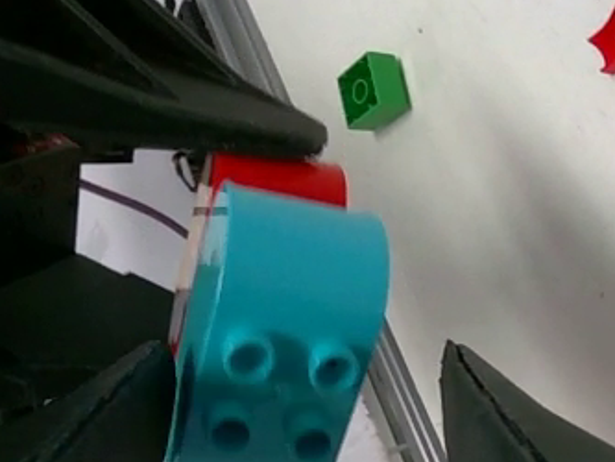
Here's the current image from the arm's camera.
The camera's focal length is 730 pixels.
At what distance from the camera does the point at x=505, y=244 appear?
1: 13.5 inches 2: 6.5 inches 3: 28.1 inches 4: 58.4 inches
Answer:
1
Which is further off, the point at x=370, y=250 or the point at x=265, y=152?
1: the point at x=370, y=250 2: the point at x=265, y=152
Answer:
2
Order the point at x=180, y=313 and the point at x=246, y=196 by distance to the camera: which is closest?
1: the point at x=180, y=313 2: the point at x=246, y=196
Answer:
2
